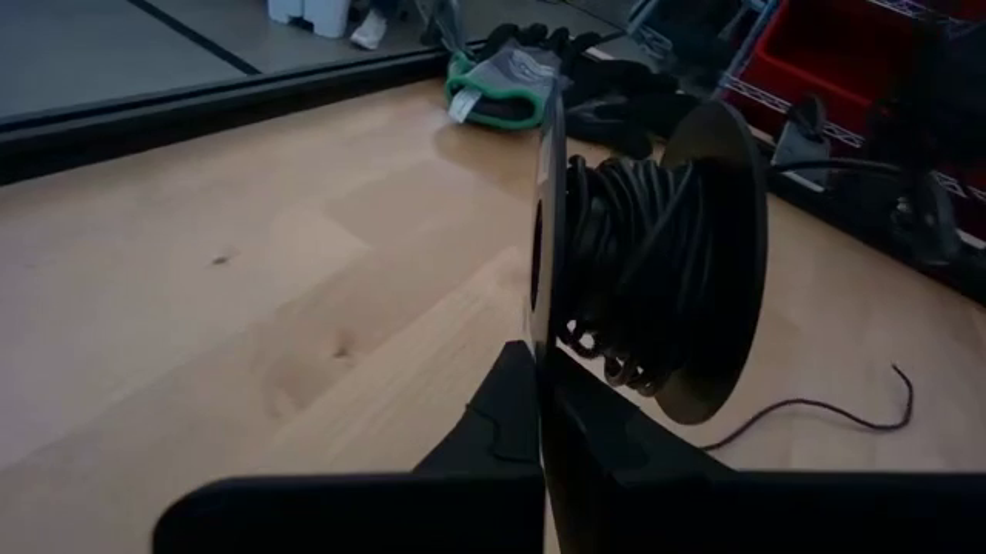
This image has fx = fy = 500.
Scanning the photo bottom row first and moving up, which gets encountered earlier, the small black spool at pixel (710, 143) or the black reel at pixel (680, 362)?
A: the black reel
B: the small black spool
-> A
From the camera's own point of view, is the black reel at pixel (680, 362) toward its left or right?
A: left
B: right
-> B
